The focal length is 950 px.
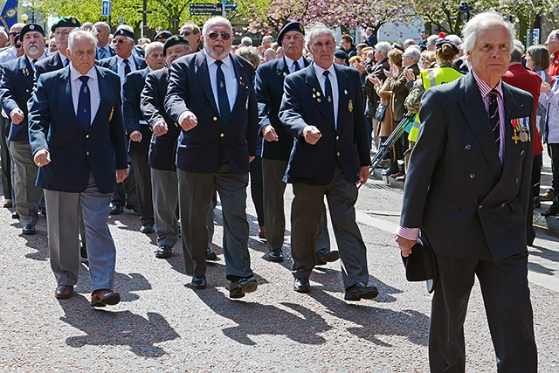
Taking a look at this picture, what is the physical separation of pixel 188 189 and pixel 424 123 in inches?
126

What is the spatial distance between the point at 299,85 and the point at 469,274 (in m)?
2.94

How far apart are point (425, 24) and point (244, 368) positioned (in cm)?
3377

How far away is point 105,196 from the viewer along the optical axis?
726 cm

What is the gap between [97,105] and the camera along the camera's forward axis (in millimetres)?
7273

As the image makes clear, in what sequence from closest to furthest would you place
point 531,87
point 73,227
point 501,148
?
point 501,148 → point 73,227 → point 531,87

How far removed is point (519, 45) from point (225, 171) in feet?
11.9

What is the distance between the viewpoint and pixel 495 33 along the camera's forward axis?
181 inches

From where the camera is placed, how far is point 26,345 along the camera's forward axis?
6031mm

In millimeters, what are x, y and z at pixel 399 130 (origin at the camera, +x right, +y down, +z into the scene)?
(1598, -744, 12602)

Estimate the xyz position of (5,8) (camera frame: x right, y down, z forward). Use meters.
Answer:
(-6.81, -4.43, 23.56)

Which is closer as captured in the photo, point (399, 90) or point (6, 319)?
point (6, 319)

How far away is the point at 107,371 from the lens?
5531 mm

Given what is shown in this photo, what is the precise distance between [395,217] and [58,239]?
16.5ft

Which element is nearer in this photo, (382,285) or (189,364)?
(189,364)

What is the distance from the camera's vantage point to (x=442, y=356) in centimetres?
488

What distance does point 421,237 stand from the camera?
193 inches

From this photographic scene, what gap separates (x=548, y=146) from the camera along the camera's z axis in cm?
1111

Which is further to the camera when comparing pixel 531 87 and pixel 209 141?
pixel 531 87

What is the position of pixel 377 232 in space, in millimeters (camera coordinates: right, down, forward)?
(1056, 498, 10180)

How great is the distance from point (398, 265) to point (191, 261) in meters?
2.01

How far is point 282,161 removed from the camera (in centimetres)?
871

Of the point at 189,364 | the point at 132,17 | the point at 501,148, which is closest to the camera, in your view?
the point at 501,148
